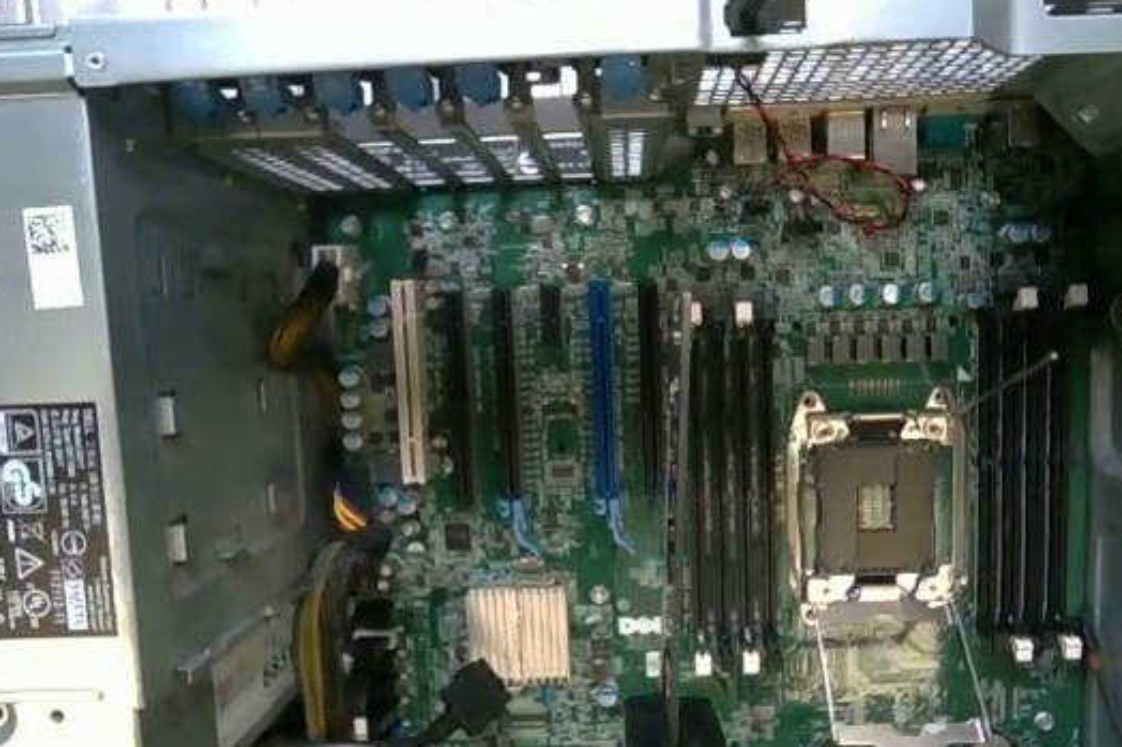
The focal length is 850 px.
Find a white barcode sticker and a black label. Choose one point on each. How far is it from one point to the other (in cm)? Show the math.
White barcode sticker: pixel (52, 257), depth ≈ 21.8 cm
Black label: pixel (11, 523), depth ≈ 22.5 cm
Offset in the image plane ≈ 7.2 cm
Depth offset = 22.5 - 21.8 = 0.7 cm
Distance = sqrt(offset in the image plane^2 + depth offset^2) = sqrt(7.2^2 + 0.7^2) = 7.2 cm
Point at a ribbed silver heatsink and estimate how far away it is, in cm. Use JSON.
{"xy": [517, 630], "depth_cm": 37.0}
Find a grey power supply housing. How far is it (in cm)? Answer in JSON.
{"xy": [157, 313], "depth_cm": 24.4}
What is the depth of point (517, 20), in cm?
20.5
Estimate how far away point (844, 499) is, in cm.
36.7
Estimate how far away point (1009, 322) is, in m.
0.354
